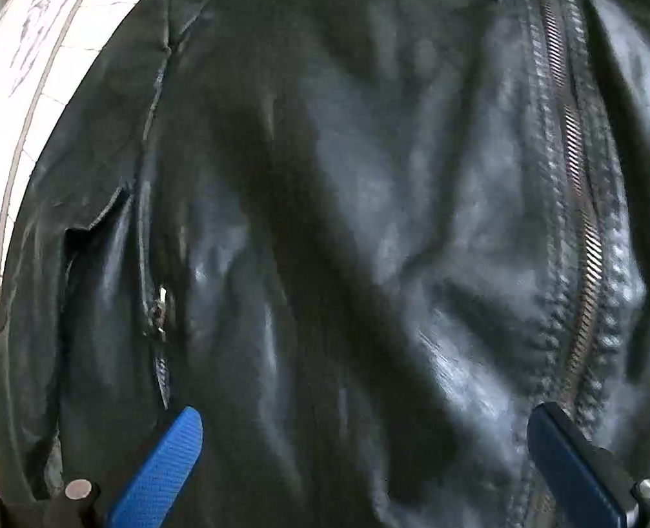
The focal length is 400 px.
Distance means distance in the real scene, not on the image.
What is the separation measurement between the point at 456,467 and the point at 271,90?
7.49 inches

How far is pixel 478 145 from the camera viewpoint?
0.146 m

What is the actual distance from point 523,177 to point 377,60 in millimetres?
87

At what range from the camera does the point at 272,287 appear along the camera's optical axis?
0.172 meters

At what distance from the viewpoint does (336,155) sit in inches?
6.65

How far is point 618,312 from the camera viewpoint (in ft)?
0.392

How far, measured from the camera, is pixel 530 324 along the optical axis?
0.426ft

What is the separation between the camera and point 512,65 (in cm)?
14.4

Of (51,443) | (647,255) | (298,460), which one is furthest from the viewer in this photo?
(51,443)

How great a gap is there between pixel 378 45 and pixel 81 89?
24.0cm

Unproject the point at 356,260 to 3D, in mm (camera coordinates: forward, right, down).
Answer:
(158, 13, -1)

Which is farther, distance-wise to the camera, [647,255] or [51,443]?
[51,443]

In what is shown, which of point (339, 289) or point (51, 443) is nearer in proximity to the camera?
point (339, 289)

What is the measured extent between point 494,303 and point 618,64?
0.123 metres

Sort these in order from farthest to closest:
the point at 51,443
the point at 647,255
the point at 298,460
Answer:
the point at 51,443 > the point at 298,460 > the point at 647,255

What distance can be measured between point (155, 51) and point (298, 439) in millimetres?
260

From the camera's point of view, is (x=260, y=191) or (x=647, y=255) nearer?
(x=647, y=255)

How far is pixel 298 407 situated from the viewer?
15.8 centimetres

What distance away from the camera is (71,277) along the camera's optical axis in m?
0.219

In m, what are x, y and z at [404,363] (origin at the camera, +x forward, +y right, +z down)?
(0.145, 0.030, 0.038)

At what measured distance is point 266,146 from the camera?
0.184m

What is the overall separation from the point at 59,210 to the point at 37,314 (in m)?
0.072

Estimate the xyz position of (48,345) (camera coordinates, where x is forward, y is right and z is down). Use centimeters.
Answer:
(20.9, -18.2, 4.8)
